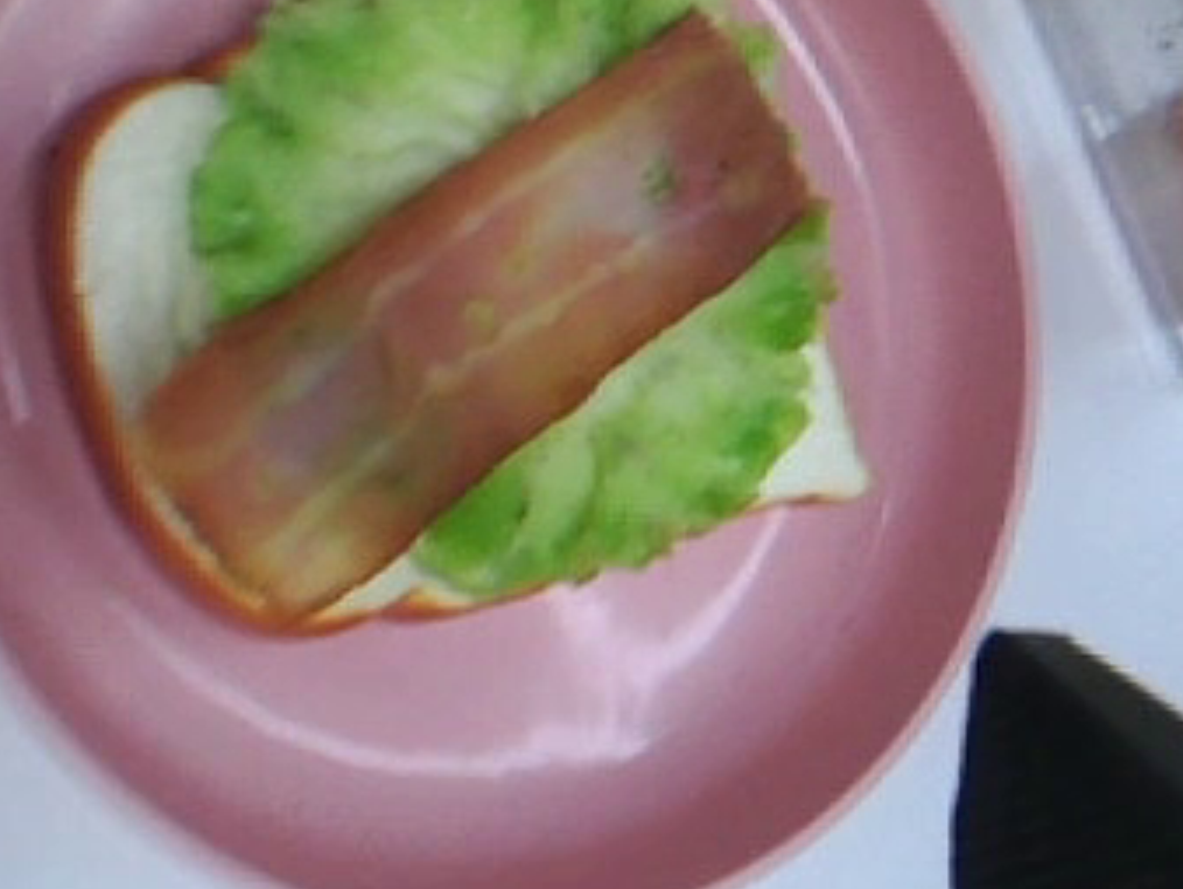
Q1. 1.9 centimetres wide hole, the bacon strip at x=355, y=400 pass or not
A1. No.

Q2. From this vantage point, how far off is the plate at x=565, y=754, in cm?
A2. Around 30.4 centimetres.

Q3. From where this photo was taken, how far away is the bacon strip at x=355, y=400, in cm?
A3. I'd say 26.7 centimetres.

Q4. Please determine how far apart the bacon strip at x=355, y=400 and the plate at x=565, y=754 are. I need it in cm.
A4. I'd say 8.2 centimetres.

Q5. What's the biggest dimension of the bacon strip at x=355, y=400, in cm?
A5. Probably 12.2 centimetres.

